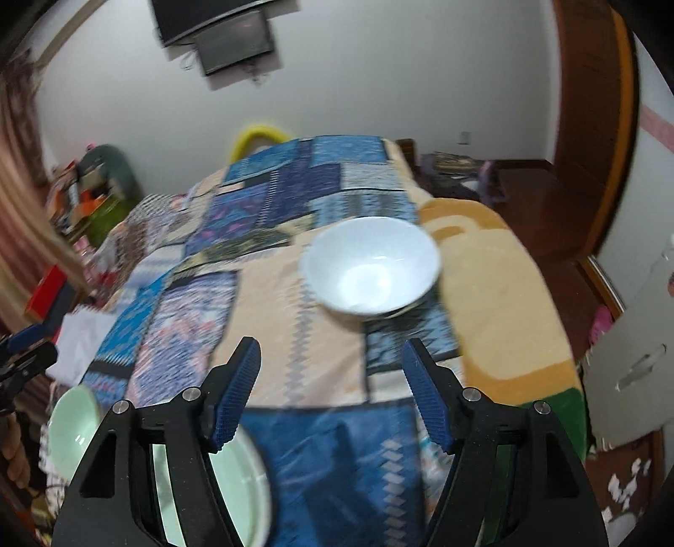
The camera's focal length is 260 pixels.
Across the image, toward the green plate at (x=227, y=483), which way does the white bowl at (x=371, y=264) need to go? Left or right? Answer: Left
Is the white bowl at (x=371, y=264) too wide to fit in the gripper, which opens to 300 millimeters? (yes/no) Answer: No
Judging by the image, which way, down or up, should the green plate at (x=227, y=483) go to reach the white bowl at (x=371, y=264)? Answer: Up
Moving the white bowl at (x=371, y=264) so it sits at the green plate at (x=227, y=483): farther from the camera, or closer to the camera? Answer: Closer
